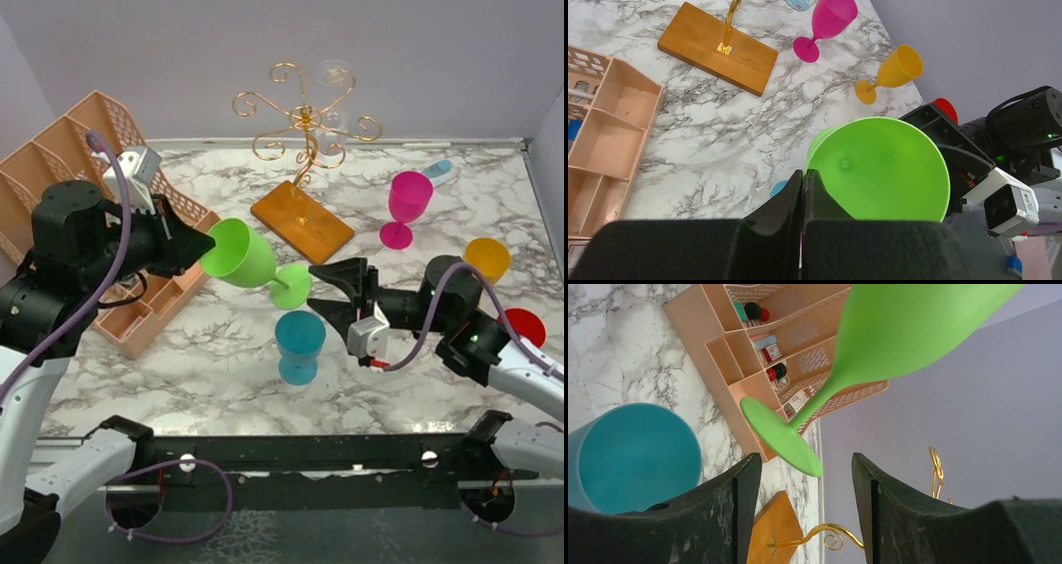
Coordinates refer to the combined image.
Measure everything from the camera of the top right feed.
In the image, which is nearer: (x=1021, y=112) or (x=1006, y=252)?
(x=1021, y=112)

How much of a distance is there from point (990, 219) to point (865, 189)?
7.10 inches

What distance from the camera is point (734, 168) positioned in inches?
19.12

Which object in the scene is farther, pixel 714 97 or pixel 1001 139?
pixel 714 97

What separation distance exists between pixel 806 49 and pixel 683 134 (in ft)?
1.192

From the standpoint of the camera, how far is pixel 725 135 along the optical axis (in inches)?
19.46

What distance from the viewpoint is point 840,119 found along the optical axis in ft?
2.103

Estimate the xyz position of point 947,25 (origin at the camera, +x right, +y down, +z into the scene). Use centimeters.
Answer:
(38.1, -34.4, 73.0)

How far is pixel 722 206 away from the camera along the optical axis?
457mm

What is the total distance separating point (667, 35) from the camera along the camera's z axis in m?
0.472

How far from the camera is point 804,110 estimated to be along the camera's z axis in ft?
1.965

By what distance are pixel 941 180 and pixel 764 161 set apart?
417 mm

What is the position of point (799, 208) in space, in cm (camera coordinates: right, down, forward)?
(-0.6, 2.3, 8.7)

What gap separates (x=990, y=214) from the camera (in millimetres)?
274

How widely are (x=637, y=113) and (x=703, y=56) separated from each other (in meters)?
0.160

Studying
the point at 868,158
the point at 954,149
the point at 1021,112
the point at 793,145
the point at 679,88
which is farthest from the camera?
the point at 793,145

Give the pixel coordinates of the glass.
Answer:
[876, 169]

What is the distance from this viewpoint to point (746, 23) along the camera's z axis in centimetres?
58.9
